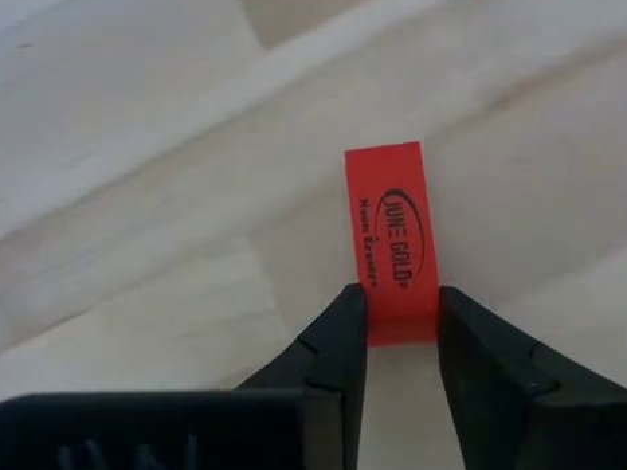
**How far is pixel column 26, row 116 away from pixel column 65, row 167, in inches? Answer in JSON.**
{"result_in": 0.8}

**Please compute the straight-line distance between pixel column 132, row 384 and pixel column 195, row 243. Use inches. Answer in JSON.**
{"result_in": 1.5}

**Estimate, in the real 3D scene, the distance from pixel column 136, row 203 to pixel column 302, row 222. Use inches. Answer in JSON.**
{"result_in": 1.8}

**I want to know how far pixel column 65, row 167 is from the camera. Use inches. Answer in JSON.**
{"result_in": 5.0}

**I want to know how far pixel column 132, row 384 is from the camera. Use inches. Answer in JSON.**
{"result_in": 4.5}

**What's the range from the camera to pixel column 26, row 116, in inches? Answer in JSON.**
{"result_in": 5.1}

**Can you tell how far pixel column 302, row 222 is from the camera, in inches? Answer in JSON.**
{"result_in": 4.5}

